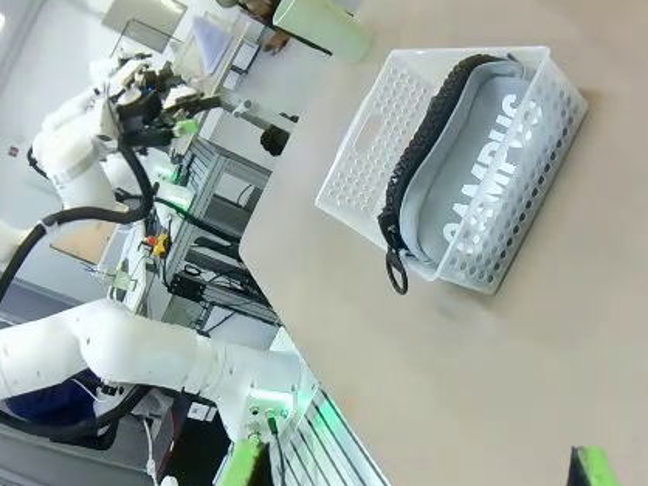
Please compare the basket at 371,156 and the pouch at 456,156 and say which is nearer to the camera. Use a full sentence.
Comparing the basket at 371,156 with the pouch at 456,156, the nearer to the camera is the pouch.
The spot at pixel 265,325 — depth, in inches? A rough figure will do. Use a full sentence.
The camera sees the spot at pixel 265,325 at a depth of 103 inches.
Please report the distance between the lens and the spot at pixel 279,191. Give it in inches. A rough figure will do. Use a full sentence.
The estimated depth of the spot at pixel 279,191 from the camera is 41 inches.
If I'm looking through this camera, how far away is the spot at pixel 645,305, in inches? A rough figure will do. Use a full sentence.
The distance between the camera and the spot at pixel 645,305 comes out to 13 inches.
